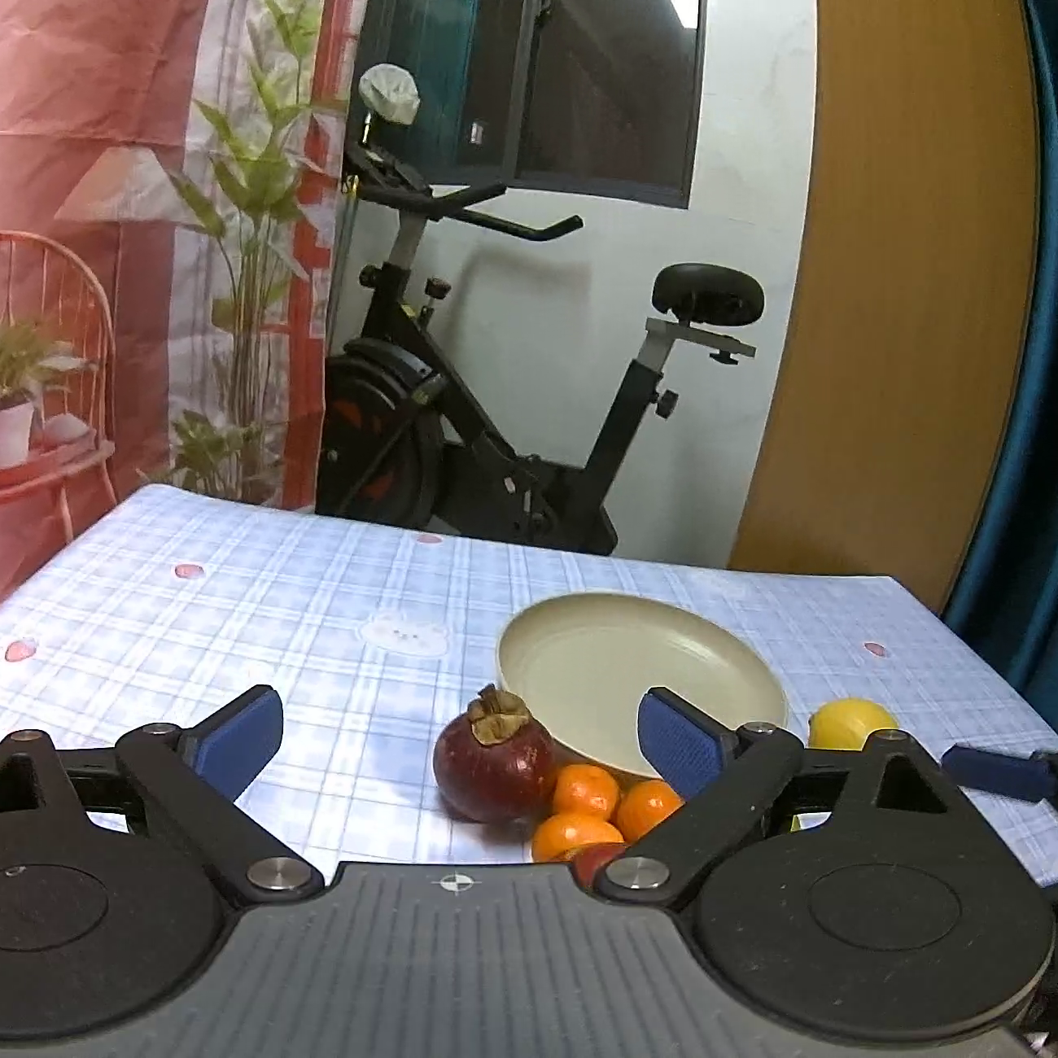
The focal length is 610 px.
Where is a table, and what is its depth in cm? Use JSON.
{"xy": [242, 587], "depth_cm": 44.6}
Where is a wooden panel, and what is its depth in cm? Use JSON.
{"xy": [901, 286], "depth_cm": 51.6}
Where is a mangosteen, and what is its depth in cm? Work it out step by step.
Pixel: (496, 766)
Edge pixels: (435, 744), (557, 769)
Span in pixels = √((557 - 435)² + (769 - 744)²) = 125 px
Real span ≈ 5.7 cm
Distance from the camera = focal length · real span / span in pixels = 610 · 5.7 / 125 = 27.8 cm
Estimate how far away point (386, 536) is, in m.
0.564
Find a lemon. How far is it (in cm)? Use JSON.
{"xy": [852, 723], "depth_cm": 29.1}
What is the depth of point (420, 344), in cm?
122.0
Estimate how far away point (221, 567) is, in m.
0.468
